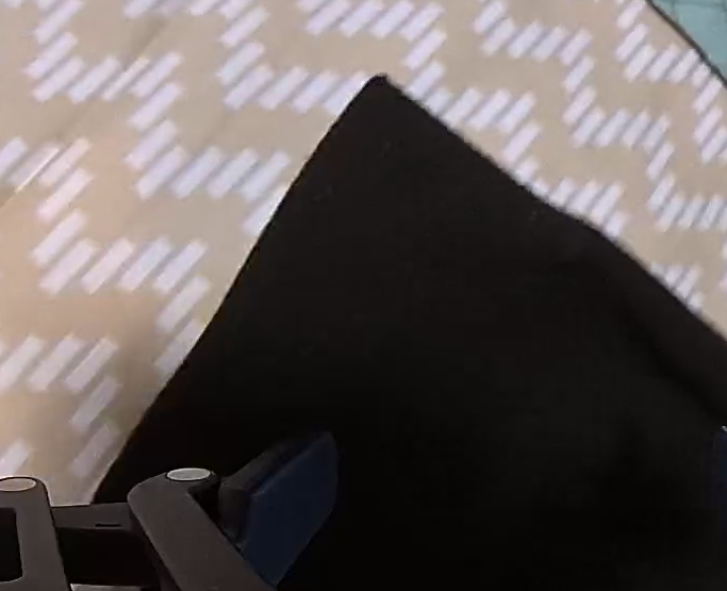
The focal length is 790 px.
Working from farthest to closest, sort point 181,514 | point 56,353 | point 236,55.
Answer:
1. point 236,55
2. point 56,353
3. point 181,514

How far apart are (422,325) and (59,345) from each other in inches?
3.67

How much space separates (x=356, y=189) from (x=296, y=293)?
0.033 meters

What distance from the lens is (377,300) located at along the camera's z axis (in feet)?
0.681

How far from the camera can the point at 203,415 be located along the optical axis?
19.0cm

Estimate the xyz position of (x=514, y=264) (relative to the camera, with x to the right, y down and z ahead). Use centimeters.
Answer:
(4.2, -0.8, 21.9)

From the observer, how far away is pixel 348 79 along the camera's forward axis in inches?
8.87

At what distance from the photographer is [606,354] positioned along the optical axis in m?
0.222

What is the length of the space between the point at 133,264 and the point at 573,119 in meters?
0.145

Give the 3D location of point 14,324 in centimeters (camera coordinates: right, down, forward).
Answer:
(-8.6, 0.8, 18.4)

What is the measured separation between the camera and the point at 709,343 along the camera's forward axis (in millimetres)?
237

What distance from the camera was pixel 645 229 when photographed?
25.3cm

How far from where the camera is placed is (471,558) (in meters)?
0.200

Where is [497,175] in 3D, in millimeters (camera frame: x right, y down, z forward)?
(38, -35, 226)

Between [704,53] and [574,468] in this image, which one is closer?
[574,468]

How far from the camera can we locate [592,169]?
0.819ft

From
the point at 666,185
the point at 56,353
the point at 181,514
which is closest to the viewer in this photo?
the point at 181,514

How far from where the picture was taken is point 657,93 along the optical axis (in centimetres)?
26.0

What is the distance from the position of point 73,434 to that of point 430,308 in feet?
0.320

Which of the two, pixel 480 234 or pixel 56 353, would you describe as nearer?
pixel 56 353

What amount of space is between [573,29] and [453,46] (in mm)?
47

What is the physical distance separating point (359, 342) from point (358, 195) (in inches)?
1.55

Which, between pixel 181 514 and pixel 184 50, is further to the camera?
pixel 184 50
